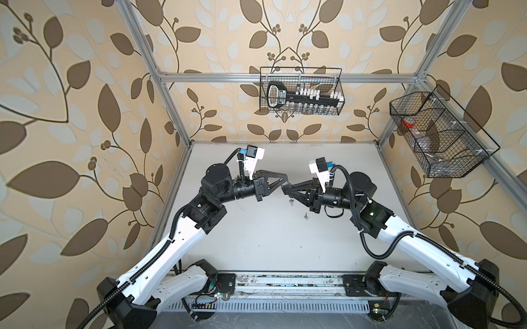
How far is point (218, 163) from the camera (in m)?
0.502
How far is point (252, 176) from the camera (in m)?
0.541
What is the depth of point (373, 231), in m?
0.515
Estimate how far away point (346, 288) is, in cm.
74.1
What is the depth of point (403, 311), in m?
0.700
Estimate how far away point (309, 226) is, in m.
0.896
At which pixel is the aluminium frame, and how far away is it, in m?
(184, 156), 1.231 m
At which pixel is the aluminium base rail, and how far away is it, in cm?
(296, 292), 74.4 cm
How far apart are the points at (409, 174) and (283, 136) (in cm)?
69.5
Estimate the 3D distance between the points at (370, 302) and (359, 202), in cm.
45.1
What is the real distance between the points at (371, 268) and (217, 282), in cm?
55.0
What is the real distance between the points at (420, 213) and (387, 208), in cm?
57.8
